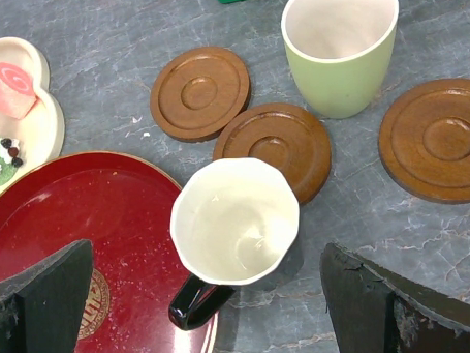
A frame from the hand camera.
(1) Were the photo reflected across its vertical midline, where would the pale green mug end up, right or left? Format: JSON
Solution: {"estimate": "left"}
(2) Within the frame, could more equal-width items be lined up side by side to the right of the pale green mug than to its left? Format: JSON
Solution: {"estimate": "no"}
